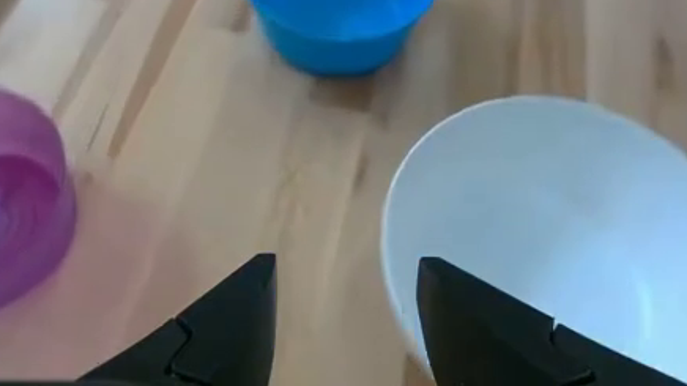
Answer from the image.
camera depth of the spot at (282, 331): 25.5 cm
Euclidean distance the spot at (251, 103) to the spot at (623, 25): 27.7 cm
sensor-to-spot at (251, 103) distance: 32.0 cm
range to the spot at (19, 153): 28.1 cm
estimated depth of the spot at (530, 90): 34.8 cm
